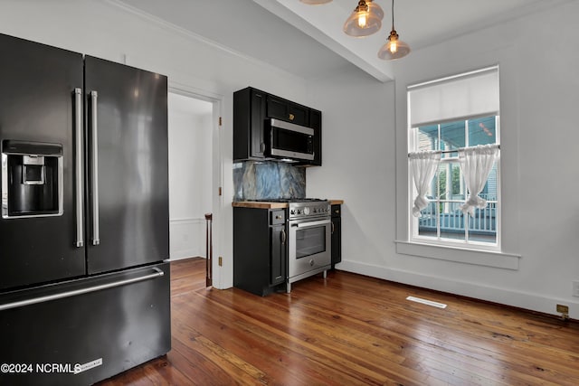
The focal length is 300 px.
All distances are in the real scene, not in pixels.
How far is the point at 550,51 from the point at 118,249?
3780 millimetres

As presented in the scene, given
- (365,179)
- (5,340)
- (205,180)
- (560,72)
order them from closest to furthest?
(5,340)
(560,72)
(365,179)
(205,180)

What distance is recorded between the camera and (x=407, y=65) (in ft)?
11.5

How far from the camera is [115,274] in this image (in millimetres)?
1782

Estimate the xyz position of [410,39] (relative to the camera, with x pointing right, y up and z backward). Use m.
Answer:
(1.30, 1.66, -3.25)

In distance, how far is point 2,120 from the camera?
142 cm

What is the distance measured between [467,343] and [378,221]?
1.77 m

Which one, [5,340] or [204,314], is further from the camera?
[204,314]

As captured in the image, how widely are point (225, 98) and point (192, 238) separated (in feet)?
8.99

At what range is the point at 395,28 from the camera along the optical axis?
3.09 m

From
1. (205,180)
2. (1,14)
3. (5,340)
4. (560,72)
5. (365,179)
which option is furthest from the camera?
(205,180)

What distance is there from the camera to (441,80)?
3.30 metres

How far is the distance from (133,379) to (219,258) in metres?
1.70

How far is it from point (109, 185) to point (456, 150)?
3.19 m

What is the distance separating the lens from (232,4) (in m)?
2.58

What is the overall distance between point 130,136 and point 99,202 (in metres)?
0.43

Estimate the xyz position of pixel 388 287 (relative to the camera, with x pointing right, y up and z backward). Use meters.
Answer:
(1.14, -1.09, -3.48)

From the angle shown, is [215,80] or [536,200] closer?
[536,200]

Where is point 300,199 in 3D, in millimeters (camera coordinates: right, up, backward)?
(146, -82, -3906)

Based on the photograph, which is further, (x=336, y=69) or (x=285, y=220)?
(x=336, y=69)

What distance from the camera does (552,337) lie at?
2256 mm

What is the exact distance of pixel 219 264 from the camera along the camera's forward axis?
11.3 ft

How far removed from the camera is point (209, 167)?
533 centimetres
